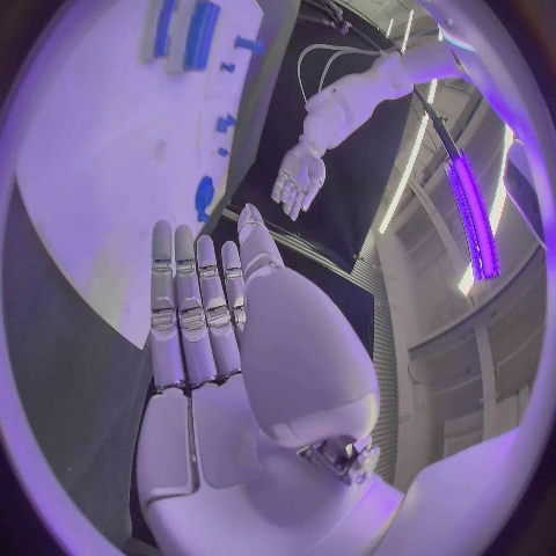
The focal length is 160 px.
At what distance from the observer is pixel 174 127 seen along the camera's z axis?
0.131m

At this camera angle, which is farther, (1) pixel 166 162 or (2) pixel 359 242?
(2) pixel 359 242

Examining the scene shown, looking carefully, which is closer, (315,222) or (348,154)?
(348,154)

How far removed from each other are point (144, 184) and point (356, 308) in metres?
1.336

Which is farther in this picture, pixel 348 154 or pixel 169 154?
pixel 348 154

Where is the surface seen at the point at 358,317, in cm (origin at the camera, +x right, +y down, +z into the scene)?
(68.1, 25.5, 112.3)

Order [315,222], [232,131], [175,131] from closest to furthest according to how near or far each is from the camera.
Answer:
[175,131], [232,131], [315,222]

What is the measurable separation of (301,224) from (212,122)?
2.948 feet

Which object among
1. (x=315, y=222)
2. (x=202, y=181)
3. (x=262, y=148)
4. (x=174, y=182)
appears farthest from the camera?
(x=315, y=222)

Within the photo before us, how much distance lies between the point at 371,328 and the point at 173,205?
55.98 inches

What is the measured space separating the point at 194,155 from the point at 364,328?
4.390 feet

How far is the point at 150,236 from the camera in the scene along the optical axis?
0.164 metres

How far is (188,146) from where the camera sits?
0.176 metres

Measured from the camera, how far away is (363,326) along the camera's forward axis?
111.1 centimetres

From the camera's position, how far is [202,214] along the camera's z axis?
0.983 ft

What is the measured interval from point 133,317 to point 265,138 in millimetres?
838

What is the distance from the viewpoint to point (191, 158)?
0.648 ft

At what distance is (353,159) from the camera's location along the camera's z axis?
0.769 metres

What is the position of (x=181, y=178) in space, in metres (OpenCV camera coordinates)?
(-0.136, -0.118, 0.194)

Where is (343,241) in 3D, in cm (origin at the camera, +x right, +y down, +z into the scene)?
(52.6, -21.6, 108.7)

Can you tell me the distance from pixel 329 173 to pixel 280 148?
32.3cm

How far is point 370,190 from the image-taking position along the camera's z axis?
85.3 centimetres

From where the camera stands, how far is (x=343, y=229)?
1031 mm
